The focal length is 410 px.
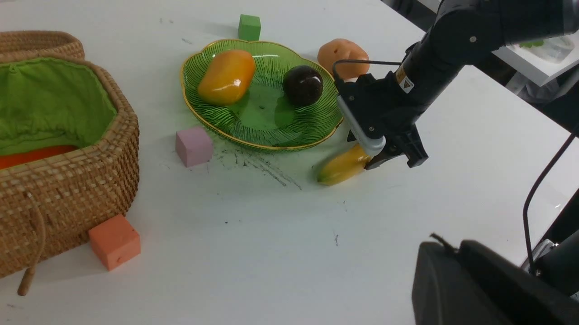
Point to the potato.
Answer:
[342, 53]

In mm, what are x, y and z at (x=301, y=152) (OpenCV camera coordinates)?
(14, -22, 603)

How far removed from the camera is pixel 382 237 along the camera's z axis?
54.5cm

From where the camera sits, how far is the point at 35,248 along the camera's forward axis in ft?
1.284

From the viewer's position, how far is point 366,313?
47.1 centimetres

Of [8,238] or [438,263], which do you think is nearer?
[438,263]

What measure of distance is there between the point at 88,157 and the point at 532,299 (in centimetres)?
35.3

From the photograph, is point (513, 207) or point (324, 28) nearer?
point (513, 207)

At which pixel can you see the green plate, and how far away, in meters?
[267,117], 0.611 meters

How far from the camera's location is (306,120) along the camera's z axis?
2.017ft

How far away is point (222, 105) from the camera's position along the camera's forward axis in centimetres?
59.3

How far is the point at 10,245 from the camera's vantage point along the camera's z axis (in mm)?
369

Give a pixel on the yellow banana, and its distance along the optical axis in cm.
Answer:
(339, 167), 54.2 cm

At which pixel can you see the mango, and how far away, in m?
[226,76], 0.579 m

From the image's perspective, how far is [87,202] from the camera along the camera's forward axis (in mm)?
385

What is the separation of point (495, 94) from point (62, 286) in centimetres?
85.1

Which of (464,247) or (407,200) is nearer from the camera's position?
(464,247)

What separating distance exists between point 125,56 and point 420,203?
0.500m

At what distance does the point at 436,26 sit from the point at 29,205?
0.408 m

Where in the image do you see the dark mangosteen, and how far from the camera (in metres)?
[302, 84], 0.605 metres

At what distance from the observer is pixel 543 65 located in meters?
1.038

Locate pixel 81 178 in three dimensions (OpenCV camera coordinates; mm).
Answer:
(-185, 9, 359)
